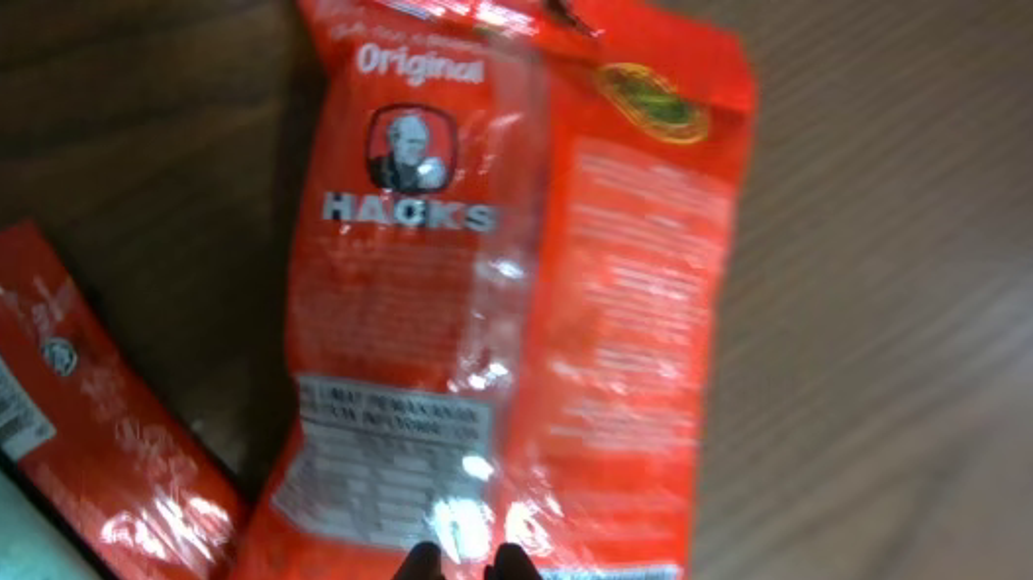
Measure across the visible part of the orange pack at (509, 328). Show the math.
True size ≈ 8.8 cm
Edge pixels: (290, 298), (706, 355)
Apparent size = √((706 - 290)² + (355 - 298)²) = 420 px
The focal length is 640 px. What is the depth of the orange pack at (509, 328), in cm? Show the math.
Depth = focal length × true size / apparent size = 640 × 8.8 / 420 = 13.4 cm
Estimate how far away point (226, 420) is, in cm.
14.5
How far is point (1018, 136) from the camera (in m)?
0.198
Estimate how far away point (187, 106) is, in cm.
14.0
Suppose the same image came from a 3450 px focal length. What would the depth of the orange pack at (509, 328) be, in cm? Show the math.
Depth = focal length × true size / apparent size = 3450 × 8.8 / 420 = 72.3 cm
